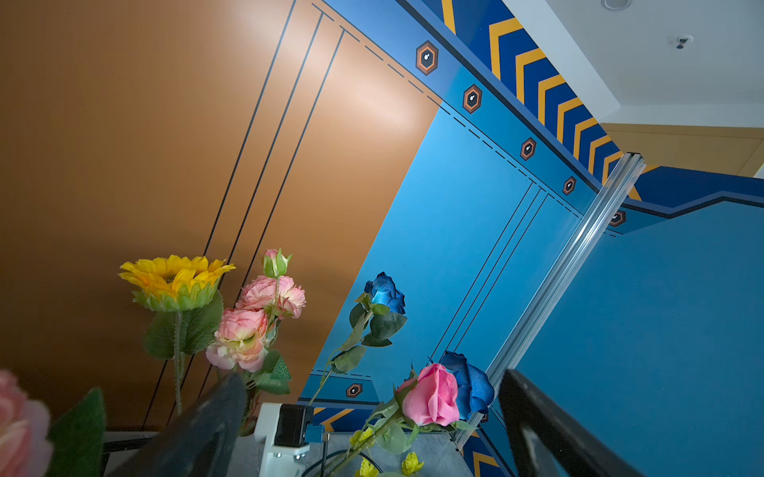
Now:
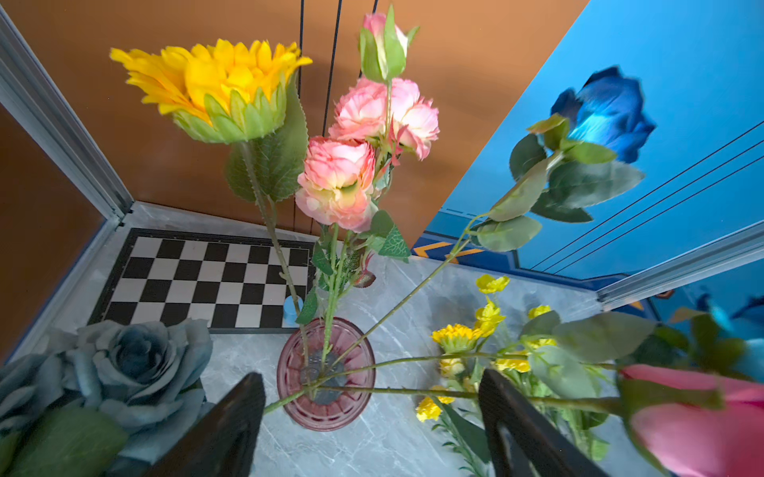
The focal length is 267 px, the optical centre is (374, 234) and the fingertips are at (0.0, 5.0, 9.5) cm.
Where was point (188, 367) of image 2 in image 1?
out of view
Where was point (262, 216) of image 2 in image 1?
[175, 369]
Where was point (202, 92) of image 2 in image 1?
[181, 284]
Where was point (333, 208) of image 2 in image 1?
[238, 351]
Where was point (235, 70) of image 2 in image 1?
[201, 272]
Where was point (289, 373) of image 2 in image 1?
out of view
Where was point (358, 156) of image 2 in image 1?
[257, 317]
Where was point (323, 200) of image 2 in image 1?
[231, 347]
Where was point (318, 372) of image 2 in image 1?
out of view
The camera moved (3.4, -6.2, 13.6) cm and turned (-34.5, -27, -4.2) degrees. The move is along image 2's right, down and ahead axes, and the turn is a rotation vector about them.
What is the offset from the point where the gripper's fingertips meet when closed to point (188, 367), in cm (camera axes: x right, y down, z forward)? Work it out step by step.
Match in image 1: out of view, so can't triangulate
Depth: about 16.2 cm
Right of the camera: about -11.2 cm
Down from the camera: about 7.6 cm
Offset = (right, down, depth) - fingertips = (-11.2, 7.6, 16.2) - (0.0, 5.0, 9.5) = (-11.2, 2.6, 6.7) cm
Is that point where the fingertips would close? no
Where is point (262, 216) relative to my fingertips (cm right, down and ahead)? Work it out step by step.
Match in image 1: (175, 369)
Lens distortion: small
With the camera's turn undone = (175, 369) rotated by (34.5, 27, 4.2) degrees = (337, 181)
Shift in x = 337 - 262 = 75 px
Pixels from centre = 337 - 374 = -37 px
Depth = (focal length * move right - pixels from centre * move ahead) / shift = (267 * 3.4 - (-37) * 13.6) / 75 = (907.8 - (-503.2)) / 75 = 1411 / 75 = 18.8 cm
Right of the camera = (x - centre x) * depth / focal length = (262 - 374) * 18.8 / 267 = -7.9 cm
Down from the camera = (y - centre y) * depth / focal length = (216 - 234) * 18.8 / 267 = -1.3 cm
Offset = (right, down, depth) - fingertips = (-7.9, -1.3, 18.8) - (0.0, 5.0, 9.5) = (-7.9, -6.3, 9.3) cm
Is that point where the fingertips would close? no
